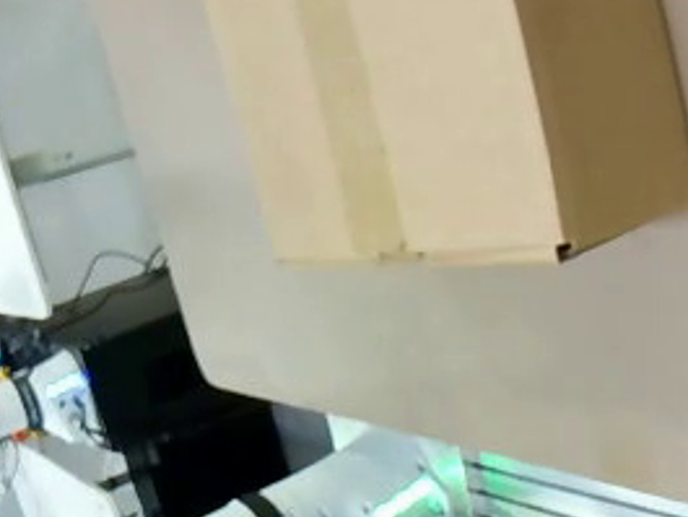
the spot at (307, 227) camera depth: 547 mm.
the spot at (255, 248) range from camera: 837 mm.
depth at the spot at (196, 32): 809 mm.
depth reading for the spot at (362, 74): 467 mm.
